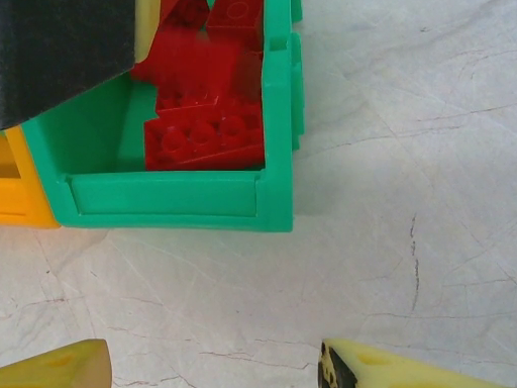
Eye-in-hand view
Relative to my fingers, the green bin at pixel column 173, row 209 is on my left.
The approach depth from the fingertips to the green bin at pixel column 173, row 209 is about 10 cm.
